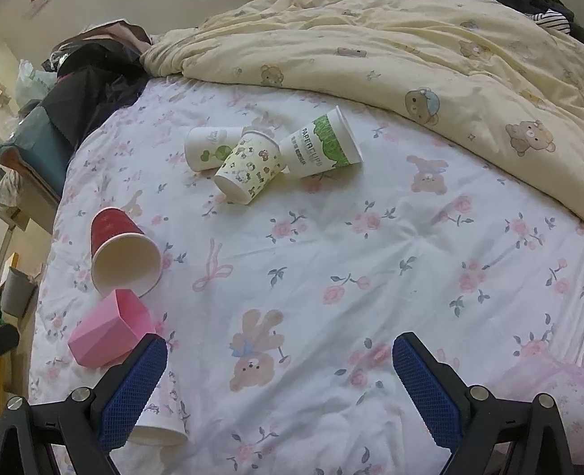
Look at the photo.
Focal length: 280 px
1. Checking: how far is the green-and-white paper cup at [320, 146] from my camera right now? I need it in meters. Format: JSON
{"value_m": 0.285}
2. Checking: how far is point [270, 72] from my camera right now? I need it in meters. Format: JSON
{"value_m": 0.449}
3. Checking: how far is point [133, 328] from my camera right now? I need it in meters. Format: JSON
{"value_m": 0.236}
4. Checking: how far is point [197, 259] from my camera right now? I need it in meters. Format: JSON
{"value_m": 0.304}
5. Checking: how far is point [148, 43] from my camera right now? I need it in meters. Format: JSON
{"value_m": 0.897}
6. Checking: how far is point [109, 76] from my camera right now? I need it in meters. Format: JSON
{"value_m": 0.794}
